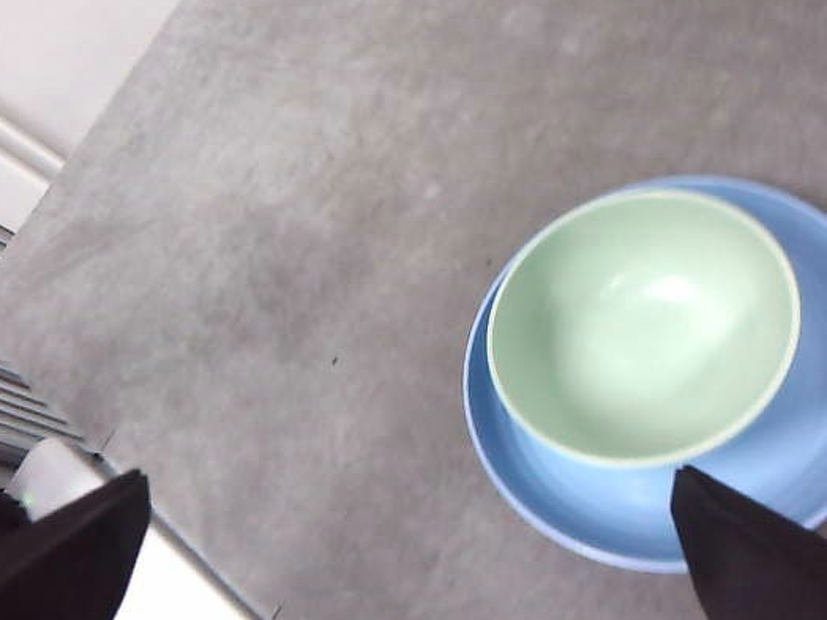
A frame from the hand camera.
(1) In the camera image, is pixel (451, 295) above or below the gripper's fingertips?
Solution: Above.
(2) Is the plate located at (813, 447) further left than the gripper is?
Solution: No.
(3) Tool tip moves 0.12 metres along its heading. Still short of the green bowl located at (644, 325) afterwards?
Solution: Yes.
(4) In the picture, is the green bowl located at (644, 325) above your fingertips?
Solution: Yes.
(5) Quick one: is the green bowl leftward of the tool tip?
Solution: No.
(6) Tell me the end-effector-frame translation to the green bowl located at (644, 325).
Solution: Right 0.125 metres, down 0.069 metres, forward 0.250 metres.
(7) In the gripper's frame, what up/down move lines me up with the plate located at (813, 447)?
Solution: Down 0.096 metres.
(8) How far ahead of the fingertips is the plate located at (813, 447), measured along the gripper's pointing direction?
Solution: 0.171 metres.
